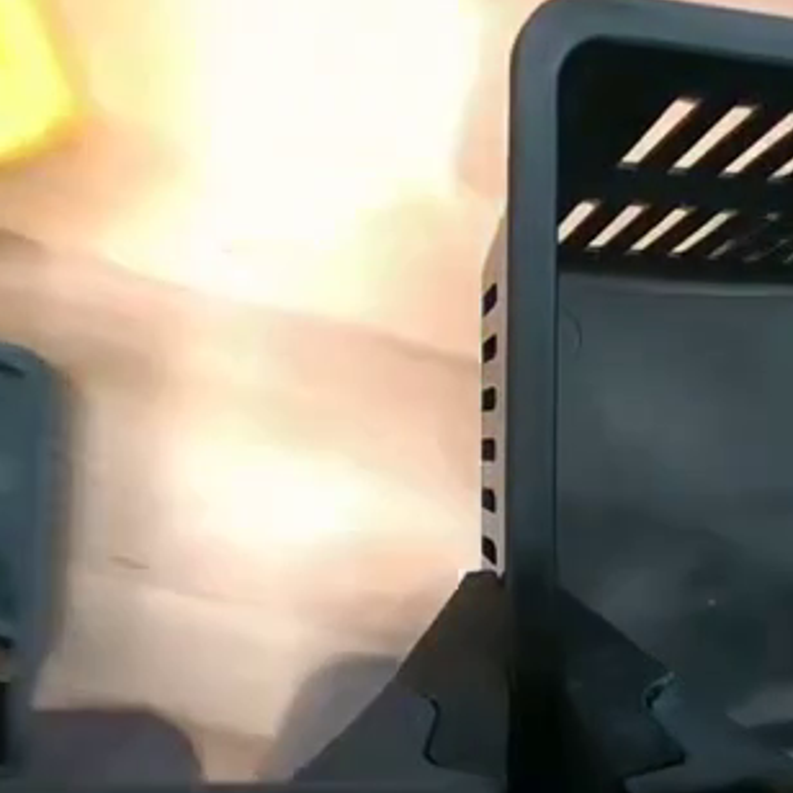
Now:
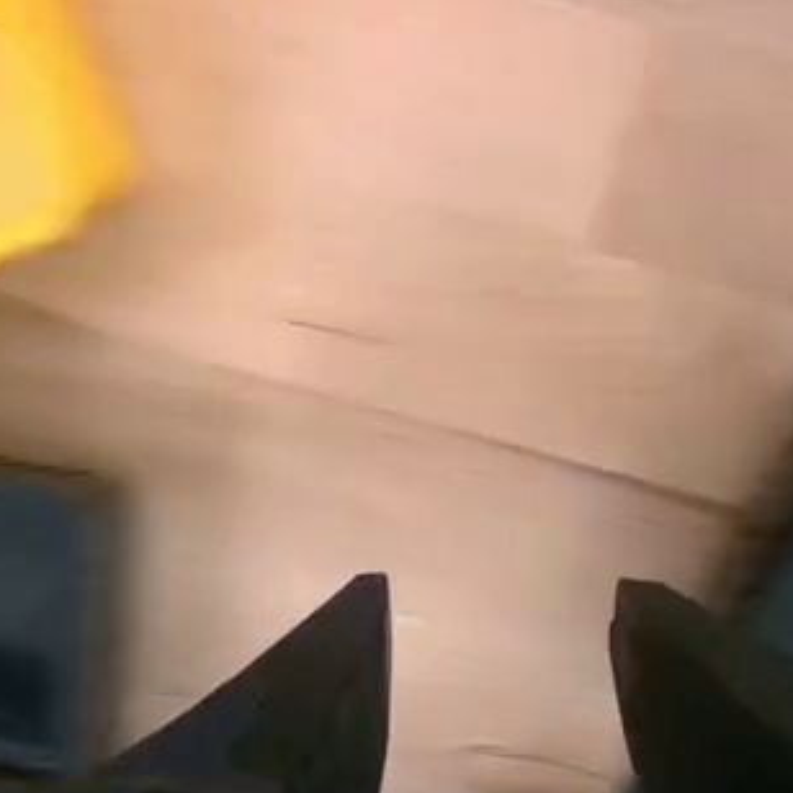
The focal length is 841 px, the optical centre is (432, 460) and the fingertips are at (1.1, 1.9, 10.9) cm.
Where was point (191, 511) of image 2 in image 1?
[124, 400]
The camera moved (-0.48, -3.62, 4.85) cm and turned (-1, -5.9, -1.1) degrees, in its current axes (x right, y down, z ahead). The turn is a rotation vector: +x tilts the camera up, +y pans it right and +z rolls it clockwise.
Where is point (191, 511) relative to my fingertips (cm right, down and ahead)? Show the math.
In image 1: (124, 400)
Lens distortion: small
With the camera's turn undone = (124, 400) rotated by (1, 5.9, 1.1) degrees = (220, 382)
Disparity in y = 382 - 511 = -129 px
Pixels from centre = 382 - 460 = -78 px
Depth = (focal length · move down - pixels from centre · move ahead) / disparity = (841 · (-3.62) - (-78) · 4.85) / (-129) = (-3044.42 - (-378.3)) / (-129) = -2666.12 / (-129) = 20.7 cm
Right of the camera = (x - centre x) · depth / focal length = (191 - 432) · 20.7 / 841 = -5.9 cm
Down from the camera = (y - centre y) · depth / focal length = (511 - 460) · 20.7 / 841 = 1.3 cm
From the fingertips = (right, down, depth) - fingertips = (-5.9, 1.3, 20.7) - (1.1, 1.9, 10.9) = (-7.0, -0.6, 9.8) cm
If I closed now, would that point be between the fingertips? no
